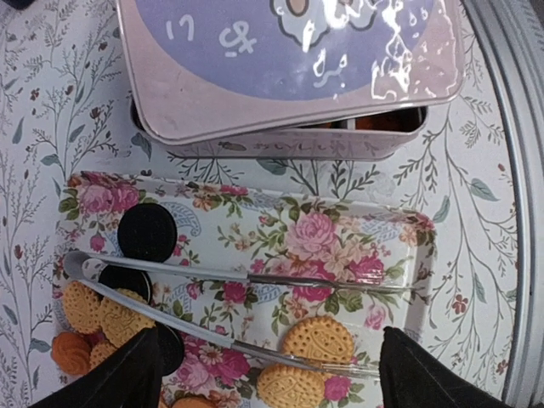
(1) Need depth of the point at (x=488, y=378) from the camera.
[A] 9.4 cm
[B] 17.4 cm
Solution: [B] 17.4 cm
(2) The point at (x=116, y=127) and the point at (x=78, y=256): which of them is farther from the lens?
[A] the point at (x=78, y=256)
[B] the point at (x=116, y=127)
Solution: [B] the point at (x=116, y=127)
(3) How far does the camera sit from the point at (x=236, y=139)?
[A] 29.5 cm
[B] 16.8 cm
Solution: [B] 16.8 cm
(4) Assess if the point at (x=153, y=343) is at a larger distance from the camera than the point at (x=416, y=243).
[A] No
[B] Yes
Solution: [A] No
